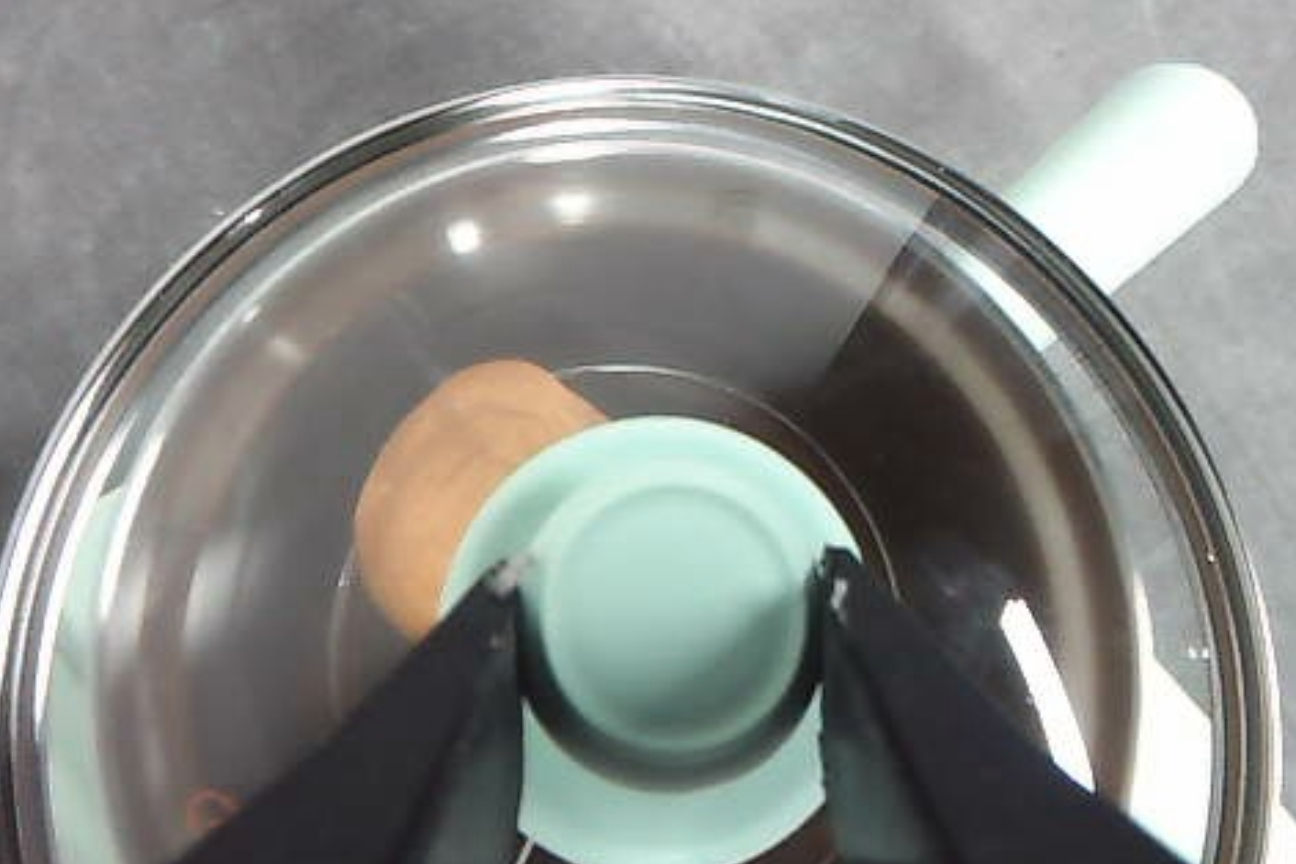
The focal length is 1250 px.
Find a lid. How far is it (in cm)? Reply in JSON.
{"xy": [664, 251], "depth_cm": 18.7}
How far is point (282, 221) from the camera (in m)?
0.17
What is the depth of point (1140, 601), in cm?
17.4
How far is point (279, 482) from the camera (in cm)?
17.8
